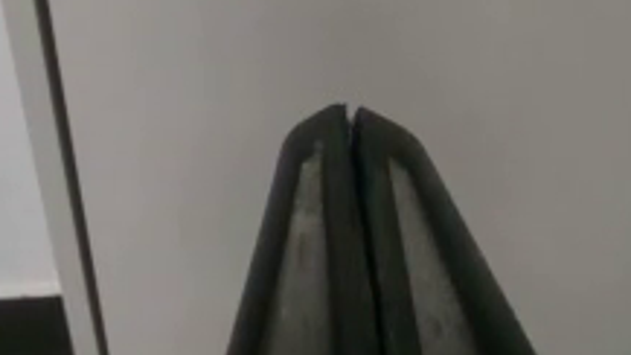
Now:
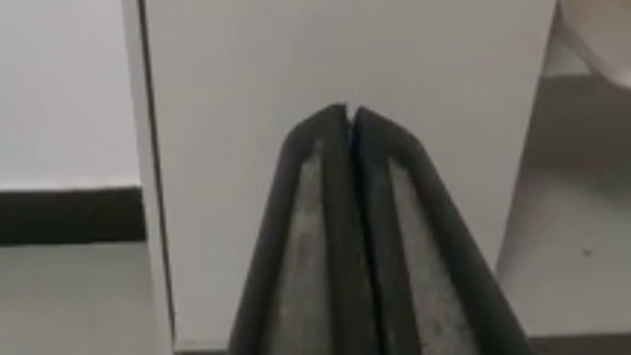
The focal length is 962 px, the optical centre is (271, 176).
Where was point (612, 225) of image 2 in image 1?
out of view
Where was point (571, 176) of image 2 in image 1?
out of view
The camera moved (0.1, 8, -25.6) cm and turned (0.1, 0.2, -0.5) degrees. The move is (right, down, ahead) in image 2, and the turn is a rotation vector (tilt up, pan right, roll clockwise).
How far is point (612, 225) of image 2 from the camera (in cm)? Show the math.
Match in image 1: out of view, so can't triangulate
Estimated depth ≈ 87.6 cm
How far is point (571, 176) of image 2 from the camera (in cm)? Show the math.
Match in image 1: out of view, so can't triangulate
Estimated depth ≈ 92.0 cm
